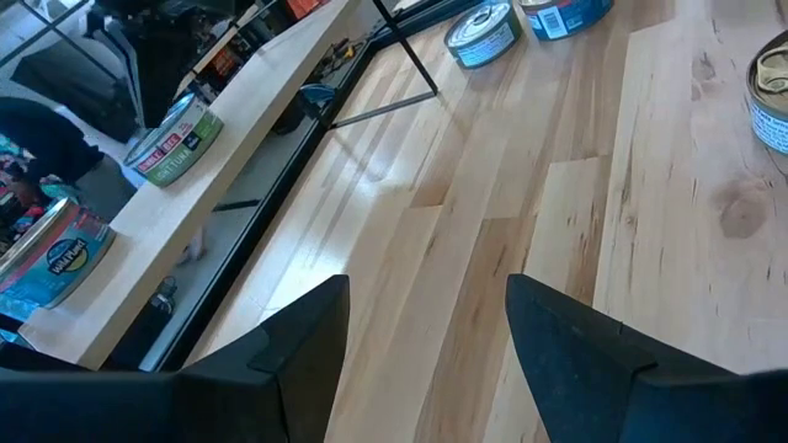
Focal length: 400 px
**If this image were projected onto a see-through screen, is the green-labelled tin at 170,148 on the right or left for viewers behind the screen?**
right

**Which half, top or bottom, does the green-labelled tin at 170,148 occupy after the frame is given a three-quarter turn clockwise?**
bottom

